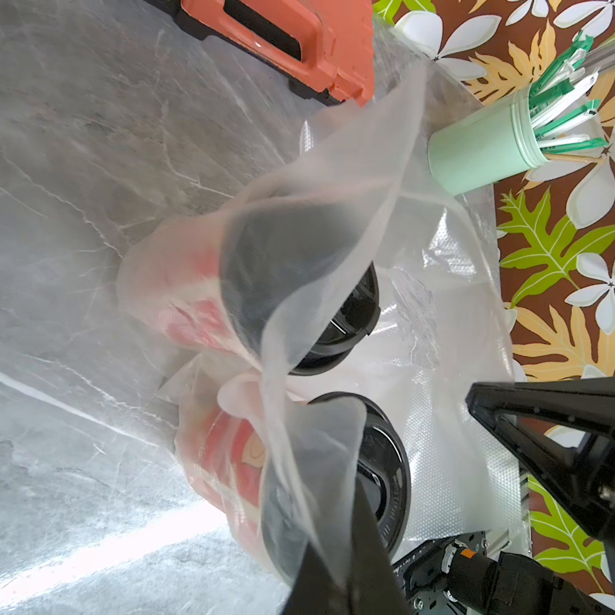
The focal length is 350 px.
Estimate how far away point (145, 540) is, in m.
0.264
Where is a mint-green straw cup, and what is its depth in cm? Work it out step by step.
Pixel: (485, 148)
Edges: (428, 162), (531, 126)
Span in the image = √((531 − 428)² + (162 − 126)²) = 109 px
Real span ≈ 15.2 cm
Distance from the camera = focal length × real span ÷ span in the image = 350 × 15.2 ÷ 109 = 48.8 cm
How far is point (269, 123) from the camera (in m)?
0.367
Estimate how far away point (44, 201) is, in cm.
23.9
